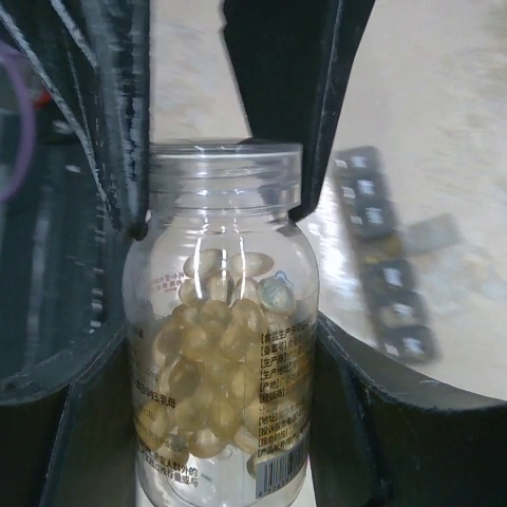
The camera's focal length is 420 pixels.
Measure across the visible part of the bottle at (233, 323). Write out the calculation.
Real span ≈ 4.5 cm
Endpoints: (128, 323), (315, 323)
Span in the image = 315 - 128 = 187 px
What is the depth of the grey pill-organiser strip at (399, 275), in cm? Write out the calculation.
Real span ≈ 20.6 cm
Endpoints: (365, 147), (423, 362)
Span in the image = √((423 - 365)² + (362 - 147)²) = 223 px
Depth = focal length · real span / span in the image = 420 · 20.6 / 223 = 38.8 cm
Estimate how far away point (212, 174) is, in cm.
8.3
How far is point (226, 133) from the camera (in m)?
0.43
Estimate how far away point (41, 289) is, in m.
0.40
